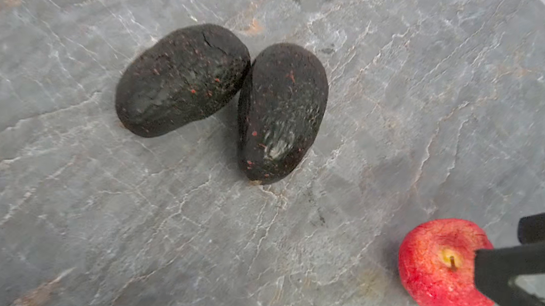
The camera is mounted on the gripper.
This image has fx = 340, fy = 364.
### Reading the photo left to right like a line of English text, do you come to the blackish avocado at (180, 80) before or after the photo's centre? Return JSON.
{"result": "before"}

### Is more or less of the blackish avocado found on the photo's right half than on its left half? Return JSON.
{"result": "less"}

